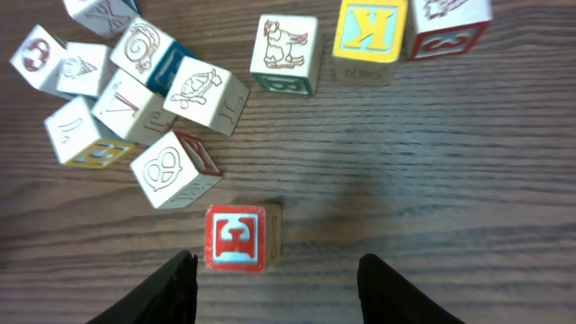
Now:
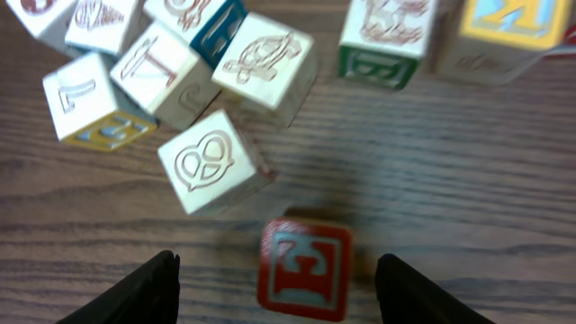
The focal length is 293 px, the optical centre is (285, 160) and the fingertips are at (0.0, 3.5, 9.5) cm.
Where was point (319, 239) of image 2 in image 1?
[244, 215]
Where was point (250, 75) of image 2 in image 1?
[189, 102]
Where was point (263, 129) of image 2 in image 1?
[213, 138]
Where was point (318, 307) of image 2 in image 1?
[246, 262]
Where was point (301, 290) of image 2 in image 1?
[234, 252]
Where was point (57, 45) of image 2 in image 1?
[52, 92]
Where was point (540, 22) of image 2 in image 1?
[385, 43]
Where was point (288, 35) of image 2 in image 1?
[211, 71]
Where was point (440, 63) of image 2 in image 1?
[336, 74]
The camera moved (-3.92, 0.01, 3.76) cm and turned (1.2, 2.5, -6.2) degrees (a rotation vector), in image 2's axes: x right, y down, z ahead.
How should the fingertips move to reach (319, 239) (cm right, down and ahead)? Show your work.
In image 1: (244, 215)
Lens distortion: small
Corrected for the turn = (244, 215) rotated by (-1.2, -2.5, 6.2) degrees = (225, 216)
Shift in x = 225 - 319 = -94 px
Pixels from centre = 225 - 285 = -60 px
Depth = (focal length · move right - pixels from centre · move ahead) / shift = (293 · (-3.92) - (-60) · 3.76) / (-94) = (-1148.56 - (-225.6)) / (-94) = -922.96 / (-94) = 9.8 cm
Right of the camera = (x - centre x) · depth / focal length = (319 - 285) · 9.8 / 293 = 1.1 cm
Down from the camera = (y - centre y) · depth / focal length = (239 - 160) · 9.8 / 293 = 2.6 cm
From the fingertips = (right, down, depth) - fingertips = (1.1, 2.6, 9.8) - (0.0, 3.5, 9.5) = (1.1, -0.9, 0.3) cm
Would the fingertips close on that exact spot? maybe
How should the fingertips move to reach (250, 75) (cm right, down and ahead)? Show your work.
In image 1: (189, 102)
Lens distortion: small
Corrected for the turn = (189, 102) rotated by (-1.2, -2.5, 6.2) degrees = (182, 97)
Shift in x = 182 - 250 = -68 px
Pixels from centre = 182 - 285 = -103 px
Depth = (focal length · move right - pixels from centre · move ahead) / shift = (293 · (-3.92) - (-103) · 3.76) / (-68) = (-1148.56 - (-387.28)) / (-68) = -761.28 / (-68) = 11.2 cm
Right of the camera = (x - centre x) · depth / focal length = (250 - 285) · 11.2 / 293 = -1.3 cm
Down from the camera = (y - centre y) · depth / focal length = (75 - 160) · 11.2 / 293 = -3.2 cm
From the fingertips = (right, down, depth) - fingertips = (-1.3, -3.2, 11.2) - (0.0, 3.5, 9.5) = (-1.3, -6.7, 1.7) cm
Would the fingertips close on that exact spot? no
